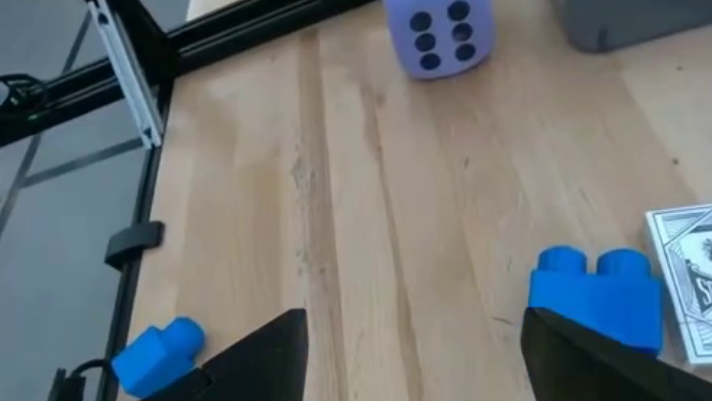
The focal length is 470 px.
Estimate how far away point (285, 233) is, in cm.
37.6
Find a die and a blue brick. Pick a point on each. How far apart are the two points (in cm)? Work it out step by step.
Die: pixel (439, 12), depth ≈ 35.4 cm
Blue brick: pixel (608, 300), depth ≈ 24.1 cm
Difference in the image plane ≈ 21.7 cm
Depth difference = 35.4 - 24.1 = 11.3 cm
Straight-line distance = √(difference in the image plane² + depth difference²) = √(21.7² + 11.3²) = 24.5 cm
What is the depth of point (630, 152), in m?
0.31
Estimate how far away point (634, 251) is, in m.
0.26
